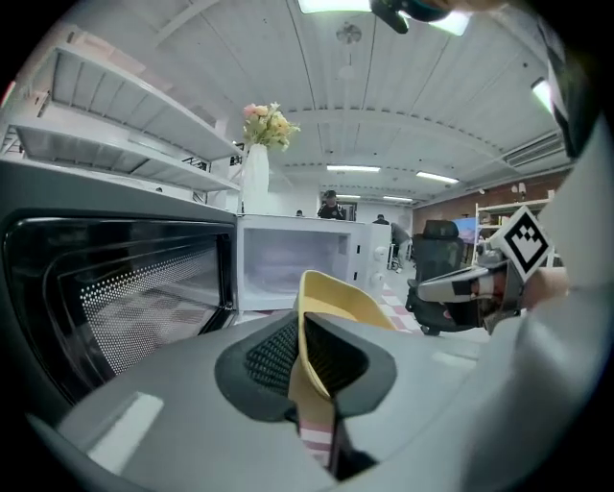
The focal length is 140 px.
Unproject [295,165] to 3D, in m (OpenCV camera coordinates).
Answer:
(-0.283, -2.285, 3.970)

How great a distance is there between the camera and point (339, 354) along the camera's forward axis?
70 millimetres

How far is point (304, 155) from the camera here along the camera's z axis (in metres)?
3.315

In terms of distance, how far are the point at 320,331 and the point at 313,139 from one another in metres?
3.364

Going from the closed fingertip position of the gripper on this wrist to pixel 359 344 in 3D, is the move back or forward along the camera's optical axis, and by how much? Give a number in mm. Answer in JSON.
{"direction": "back", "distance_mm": 47}

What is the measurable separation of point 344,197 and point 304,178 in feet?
4.784

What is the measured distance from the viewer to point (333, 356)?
0.073 meters

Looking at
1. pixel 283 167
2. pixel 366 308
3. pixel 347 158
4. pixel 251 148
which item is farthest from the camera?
pixel 283 167

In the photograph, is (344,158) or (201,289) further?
(344,158)

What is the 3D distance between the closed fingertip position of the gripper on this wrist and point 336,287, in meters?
0.078

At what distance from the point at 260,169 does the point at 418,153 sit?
3.760 metres

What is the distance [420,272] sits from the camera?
1097 millimetres

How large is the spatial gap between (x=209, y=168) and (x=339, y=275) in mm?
2110

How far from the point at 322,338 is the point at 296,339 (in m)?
0.025

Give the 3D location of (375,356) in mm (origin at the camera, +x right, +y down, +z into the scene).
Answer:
(32, 51, 52)

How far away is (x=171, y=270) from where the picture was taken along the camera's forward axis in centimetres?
11.8

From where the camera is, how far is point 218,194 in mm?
1628

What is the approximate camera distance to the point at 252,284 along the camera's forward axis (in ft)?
1.337

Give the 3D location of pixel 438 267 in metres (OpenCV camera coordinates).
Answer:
(1.207, 0.220, 1.020)

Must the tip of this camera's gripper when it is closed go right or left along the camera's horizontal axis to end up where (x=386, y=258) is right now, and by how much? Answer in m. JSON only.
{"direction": "right", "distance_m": 0.229}

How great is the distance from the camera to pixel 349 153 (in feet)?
9.802

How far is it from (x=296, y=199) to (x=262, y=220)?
4387 mm

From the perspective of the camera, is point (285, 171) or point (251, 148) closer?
point (251, 148)

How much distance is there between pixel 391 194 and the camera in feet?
13.985

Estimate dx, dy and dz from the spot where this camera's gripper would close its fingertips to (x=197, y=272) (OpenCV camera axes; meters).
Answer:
(-0.156, -0.013, 0.061)

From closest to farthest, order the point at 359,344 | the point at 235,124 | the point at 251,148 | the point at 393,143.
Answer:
1. the point at 359,344
2. the point at 251,148
3. the point at 235,124
4. the point at 393,143

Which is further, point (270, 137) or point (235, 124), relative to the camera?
point (235, 124)
